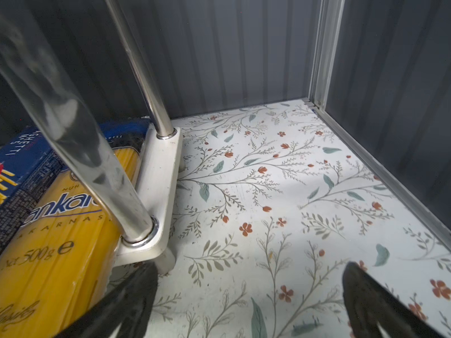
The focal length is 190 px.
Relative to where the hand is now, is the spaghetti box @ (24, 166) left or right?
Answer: Left.
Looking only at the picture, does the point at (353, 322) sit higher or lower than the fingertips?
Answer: Lower.
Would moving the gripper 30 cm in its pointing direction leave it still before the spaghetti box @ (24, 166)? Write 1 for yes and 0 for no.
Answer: 0
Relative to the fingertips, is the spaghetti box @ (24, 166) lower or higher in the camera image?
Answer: Higher.
